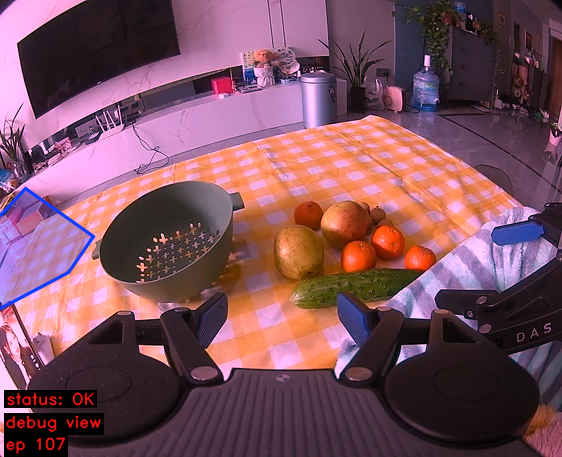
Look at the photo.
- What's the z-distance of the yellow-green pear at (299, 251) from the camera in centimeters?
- 30.1 cm
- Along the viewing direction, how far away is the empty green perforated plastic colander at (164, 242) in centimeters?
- 40.9 cm
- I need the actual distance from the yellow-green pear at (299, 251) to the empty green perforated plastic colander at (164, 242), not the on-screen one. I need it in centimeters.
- 24.1 cm
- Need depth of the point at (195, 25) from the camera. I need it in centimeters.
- 134.3 cm
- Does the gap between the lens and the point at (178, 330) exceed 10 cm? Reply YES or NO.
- NO
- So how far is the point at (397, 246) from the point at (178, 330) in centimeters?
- 31.0 cm
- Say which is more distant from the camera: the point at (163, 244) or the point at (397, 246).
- The point at (163, 244)
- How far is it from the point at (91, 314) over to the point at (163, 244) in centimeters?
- 17.2 cm
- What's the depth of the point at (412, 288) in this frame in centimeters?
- 25.9 cm
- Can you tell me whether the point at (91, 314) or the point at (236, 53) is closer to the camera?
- The point at (91, 314)
